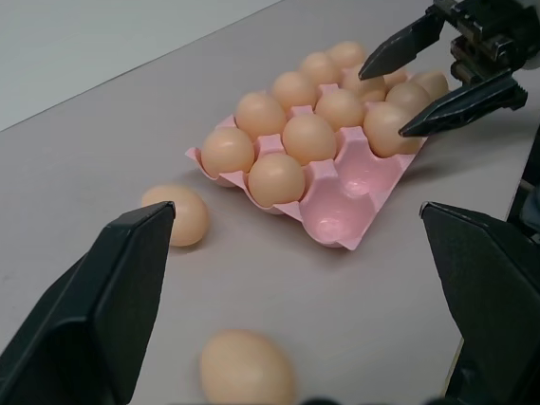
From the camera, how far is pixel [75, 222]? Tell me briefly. Roughly 0.240 m from the viewpoint.
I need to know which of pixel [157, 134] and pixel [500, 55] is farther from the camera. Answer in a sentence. It's pixel [157, 134].
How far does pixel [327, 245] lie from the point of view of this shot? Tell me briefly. 0.232 m or so.
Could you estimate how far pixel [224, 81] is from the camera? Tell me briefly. Depth: 0.372 m.
